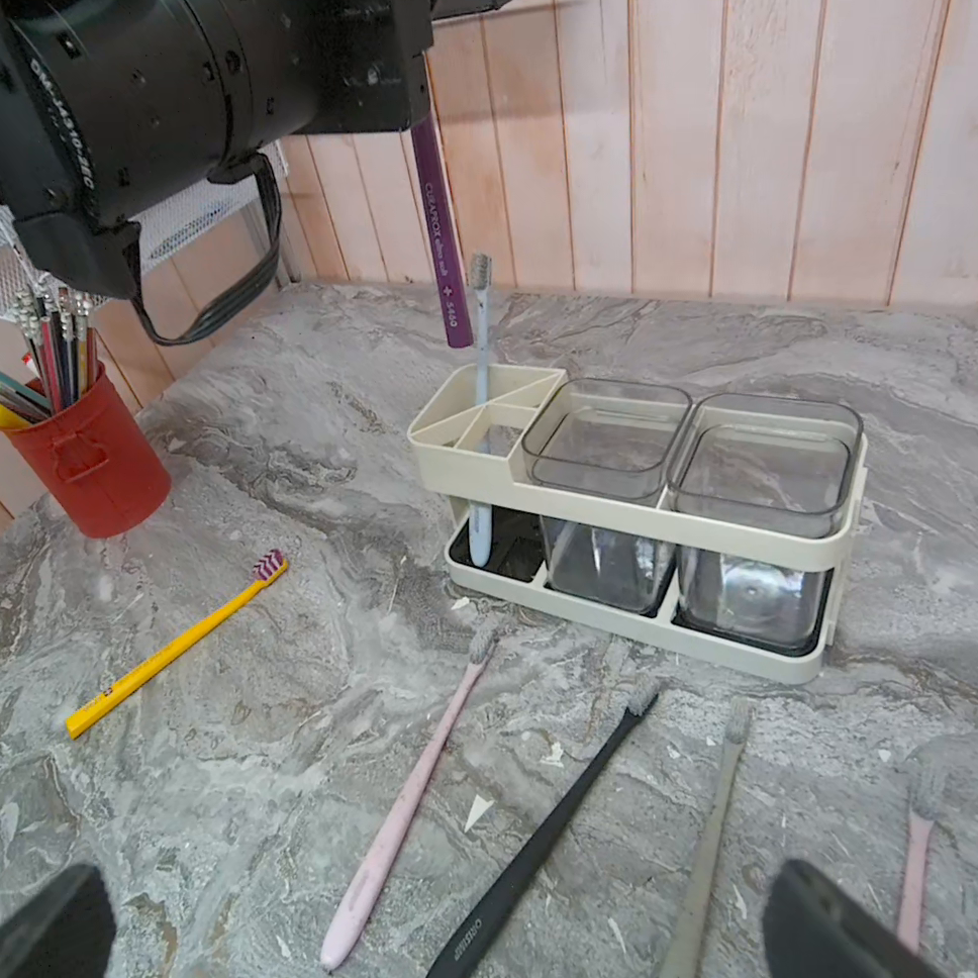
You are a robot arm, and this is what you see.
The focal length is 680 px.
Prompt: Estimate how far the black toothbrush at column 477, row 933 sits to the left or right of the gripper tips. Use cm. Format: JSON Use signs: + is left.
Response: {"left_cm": -1.5}

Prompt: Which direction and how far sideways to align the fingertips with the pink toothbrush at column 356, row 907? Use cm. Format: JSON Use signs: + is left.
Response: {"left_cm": 4.4}

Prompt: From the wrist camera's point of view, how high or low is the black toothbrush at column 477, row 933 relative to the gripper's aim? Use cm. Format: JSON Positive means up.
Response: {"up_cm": -20.9}

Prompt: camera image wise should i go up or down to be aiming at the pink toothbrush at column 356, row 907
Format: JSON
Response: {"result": "down"}

